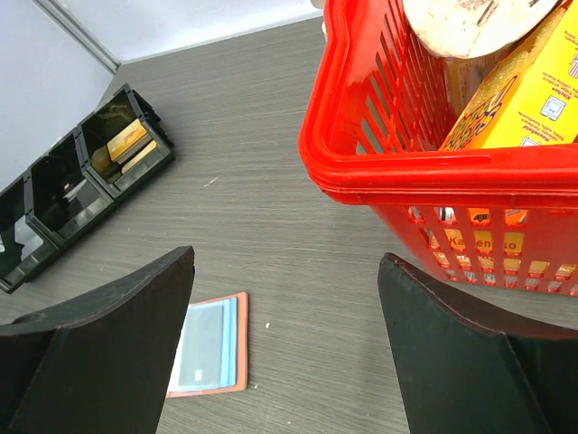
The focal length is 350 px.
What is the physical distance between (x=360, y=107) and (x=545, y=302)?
0.797 feet

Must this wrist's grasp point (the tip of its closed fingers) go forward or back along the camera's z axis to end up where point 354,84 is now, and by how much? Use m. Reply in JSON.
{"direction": "forward", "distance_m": 0.022}

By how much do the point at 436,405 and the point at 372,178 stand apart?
0.240 feet

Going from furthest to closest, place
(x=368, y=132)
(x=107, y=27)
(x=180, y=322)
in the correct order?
(x=107, y=27)
(x=368, y=132)
(x=180, y=322)

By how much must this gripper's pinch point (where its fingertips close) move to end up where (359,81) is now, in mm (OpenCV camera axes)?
(38, -85, 27)

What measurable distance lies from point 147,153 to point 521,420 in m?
0.570

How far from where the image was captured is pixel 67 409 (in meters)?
0.070

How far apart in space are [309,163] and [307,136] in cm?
1.4

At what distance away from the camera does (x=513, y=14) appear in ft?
0.673

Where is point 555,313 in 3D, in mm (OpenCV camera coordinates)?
(214, 78, 282)

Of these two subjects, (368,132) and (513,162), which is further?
(368,132)

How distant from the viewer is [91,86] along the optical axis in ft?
2.779

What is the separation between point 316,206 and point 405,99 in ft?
0.678

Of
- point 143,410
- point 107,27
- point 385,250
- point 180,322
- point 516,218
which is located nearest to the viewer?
point 143,410

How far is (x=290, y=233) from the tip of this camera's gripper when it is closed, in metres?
0.276

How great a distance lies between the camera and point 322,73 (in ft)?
0.536

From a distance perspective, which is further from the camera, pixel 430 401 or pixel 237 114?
pixel 237 114

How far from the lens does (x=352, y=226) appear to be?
394mm

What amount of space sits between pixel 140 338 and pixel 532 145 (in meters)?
0.193

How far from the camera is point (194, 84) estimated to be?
660 mm

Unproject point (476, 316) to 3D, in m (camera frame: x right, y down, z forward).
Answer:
(0.042, 0.023, 0.080)

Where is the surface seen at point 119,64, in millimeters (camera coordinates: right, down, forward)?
(-428, -381, 878)

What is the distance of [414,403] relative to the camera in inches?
4.17

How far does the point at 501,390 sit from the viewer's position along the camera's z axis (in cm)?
6.3

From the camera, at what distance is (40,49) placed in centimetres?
74.7

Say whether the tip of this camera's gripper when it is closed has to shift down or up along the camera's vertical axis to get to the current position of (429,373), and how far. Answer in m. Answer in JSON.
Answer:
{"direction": "down", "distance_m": 0.025}
